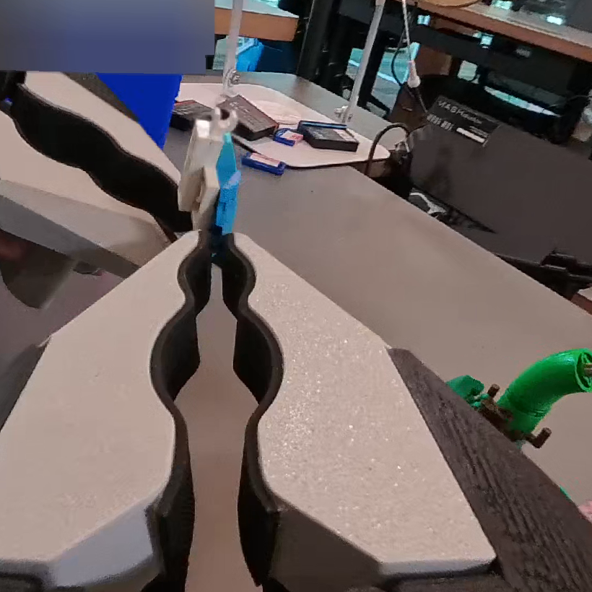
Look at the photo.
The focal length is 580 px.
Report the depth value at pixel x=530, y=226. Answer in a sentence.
It's 566 mm away.
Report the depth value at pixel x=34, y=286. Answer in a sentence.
It's 185 mm away.
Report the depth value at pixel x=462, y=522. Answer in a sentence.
It's 72 mm away.
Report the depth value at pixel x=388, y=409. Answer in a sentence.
It's 87 mm away.
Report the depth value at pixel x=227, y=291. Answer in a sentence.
It's 128 mm away.
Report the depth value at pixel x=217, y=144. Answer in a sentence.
It's 142 mm away.
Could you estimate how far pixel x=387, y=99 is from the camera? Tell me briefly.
3138 mm.
